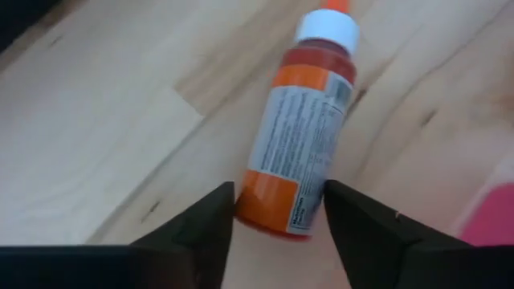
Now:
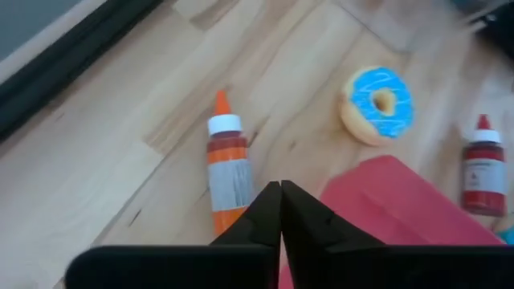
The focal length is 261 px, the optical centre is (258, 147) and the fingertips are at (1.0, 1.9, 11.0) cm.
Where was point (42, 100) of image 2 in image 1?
[36, 13]
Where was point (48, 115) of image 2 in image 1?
[39, 37]
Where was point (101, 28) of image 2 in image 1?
out of view
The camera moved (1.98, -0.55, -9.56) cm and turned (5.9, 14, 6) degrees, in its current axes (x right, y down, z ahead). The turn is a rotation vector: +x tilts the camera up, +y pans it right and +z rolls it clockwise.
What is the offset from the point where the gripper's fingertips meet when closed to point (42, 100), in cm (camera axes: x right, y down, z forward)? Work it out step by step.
In image 1: (36, 13)
Lens distortion: small
Without the rotation = (36, 13) rotated by (-5.9, -14, -6) degrees = (-106, 44)
Parallax in x = -106 - 42 = -148 px
Pixels from centre = -106 - 258 = -364 px
Depth = (focal length * move right - pixels from centre * move ahead) / parallax = (261 * 1.98 - (-364) * (-9.56)) / (-148) = (516.78 - 3479.84) / (-148) = -2963.06 / (-148) = 20.0 cm
Right of the camera: about -16.8 cm
Down from the camera: about -3.6 cm
Offset = (right, down, depth) - fingertips = (-16.8, -3.6, 20.0) - (1.0, 1.9, 11.0) = (-17.8, -5.5, 9.0) cm
Between the fingers? no
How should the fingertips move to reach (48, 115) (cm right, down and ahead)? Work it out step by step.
In image 1: (39, 37)
Lens distortion: small
Without the rotation = (39, 37) rotated by (-5.9, -14, -6) degrees = (-101, 73)
Parallax in x = -101 - 48 = -149 px
Pixels from centre = -101 - 258 = -359 px
Depth = (focal length * move right - pixels from centre * move ahead) / parallax = (261 * 1.98 - (-359) * (-9.56)) / (-149) = (516.78 - 3432.04) / (-149) = -2915.26 / (-149) = 19.6 cm
Right of the camera: about -16.0 cm
Down from the camera: about -2.4 cm
Offset = (right, down, depth) - fingertips = (-16.0, -2.4, 19.6) - (1.0, 1.9, 11.0) = (-17.0, -4.3, 8.6) cm
Between the fingers? no
